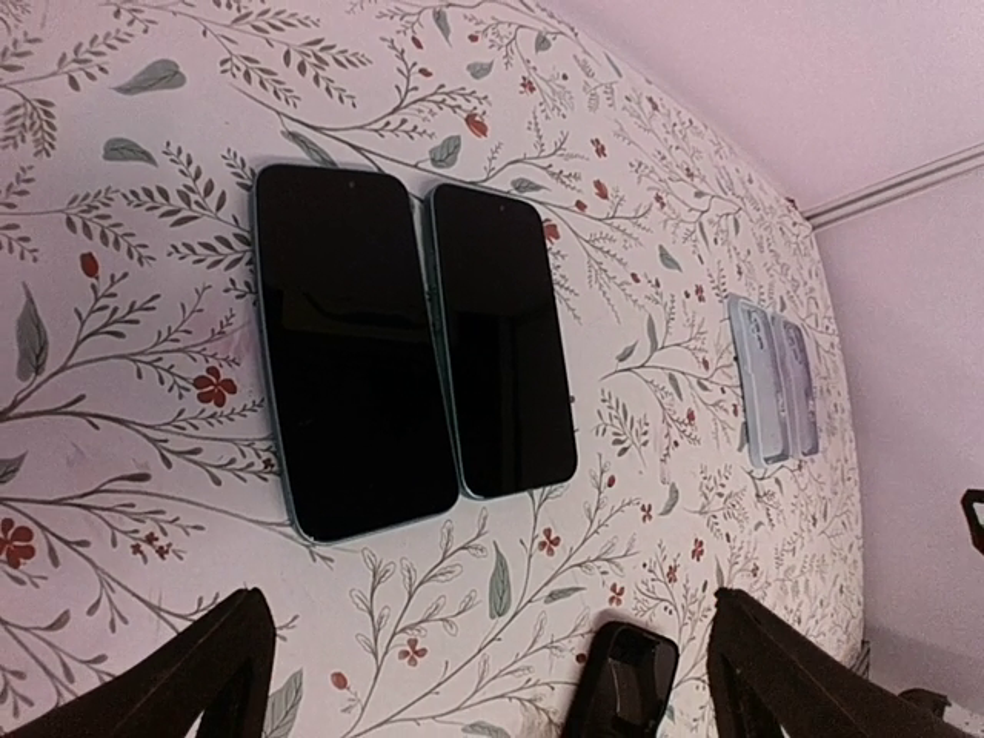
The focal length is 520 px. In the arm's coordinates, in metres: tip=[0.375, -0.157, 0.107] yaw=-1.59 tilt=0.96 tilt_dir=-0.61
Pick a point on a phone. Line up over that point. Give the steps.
Phone: at (360, 422)
Spot straight below the gripper: (312, 572)
Error right in the picture: about 0.013 m
Error up in the picture: about 0.056 m
Picture right, in the arm's axes = (cos(yaw), sin(yaw)) = (cos(-1.59), sin(-1.59)) = (-0.019, -1.000)
Picture up, in the arm's axes = (-sin(yaw), cos(yaw)) = (1.000, -0.019)
Move = error right * picture right + error up * picture up = 0.013 * (-0.019, -1.000) + 0.056 * (1.000, -0.019) = (0.056, -0.014) m
Target = tip + move = (0.375, -0.157) + (0.056, -0.014) = (0.431, -0.171) m
Length of the move = sqrt(0.056^2 + (-0.014)^2) = 0.058 m
Lined up before moving (within 0.02 m)? 0.058 >= 0.02, so no
